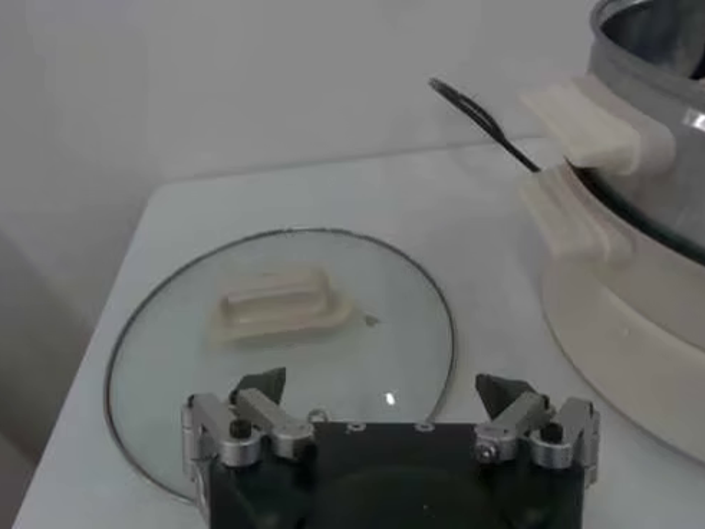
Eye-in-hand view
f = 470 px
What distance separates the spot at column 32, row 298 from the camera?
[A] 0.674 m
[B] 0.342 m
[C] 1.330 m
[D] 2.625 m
A
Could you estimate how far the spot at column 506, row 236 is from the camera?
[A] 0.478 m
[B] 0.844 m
A
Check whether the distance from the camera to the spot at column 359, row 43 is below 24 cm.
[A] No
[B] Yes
A
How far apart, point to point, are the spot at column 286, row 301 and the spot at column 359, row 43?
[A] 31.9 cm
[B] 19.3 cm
A
